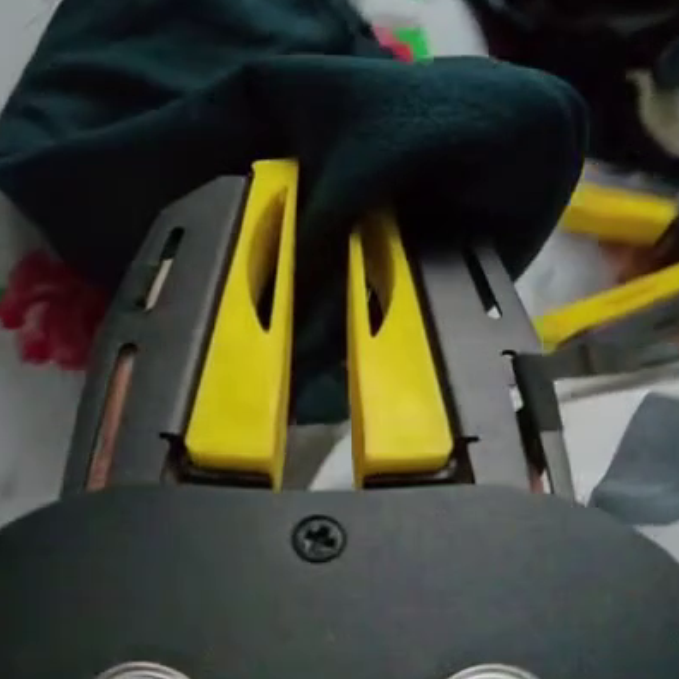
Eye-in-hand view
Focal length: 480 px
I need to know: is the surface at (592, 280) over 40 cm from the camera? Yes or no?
Yes.

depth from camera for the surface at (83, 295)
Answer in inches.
About 12.3 in.

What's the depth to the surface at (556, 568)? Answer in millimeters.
About 56 mm.

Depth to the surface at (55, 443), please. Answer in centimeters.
About 29.8 cm.

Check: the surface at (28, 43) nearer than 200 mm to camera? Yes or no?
No.

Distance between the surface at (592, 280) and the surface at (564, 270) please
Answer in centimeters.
About 7.8 cm.

